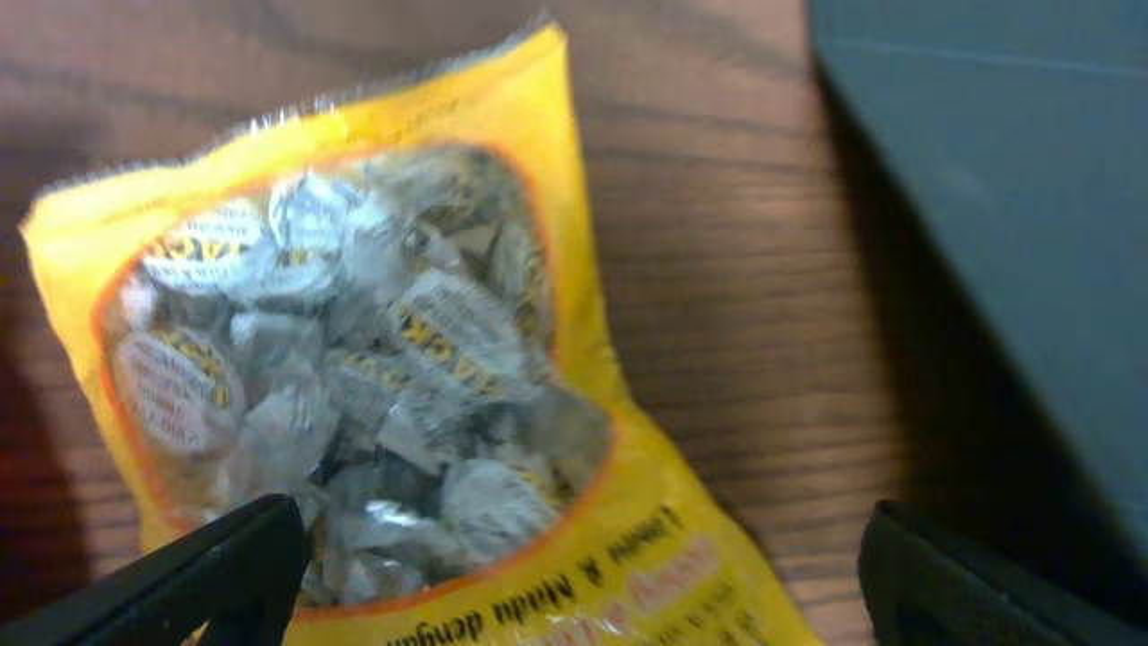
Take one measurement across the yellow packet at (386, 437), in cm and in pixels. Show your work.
Actual span ~ 8.7 cm
Edge pixels: (142, 540), (611, 344)
Apparent span = sqrt((611 - 142)**2 + (540 - 344)**2) = 508 px
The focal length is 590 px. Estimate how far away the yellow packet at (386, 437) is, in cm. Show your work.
Depth = focal length * actual span / apparent span = 590 * 8.7 / 508 = 10.1 cm
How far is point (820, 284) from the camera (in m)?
0.152
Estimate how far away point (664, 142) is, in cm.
15.1
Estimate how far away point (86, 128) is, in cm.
12.6
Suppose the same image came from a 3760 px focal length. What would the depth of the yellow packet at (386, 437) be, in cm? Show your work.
Depth = focal length * actual span / apparent span = 3760 * 8.7 / 508 = 64.4 cm
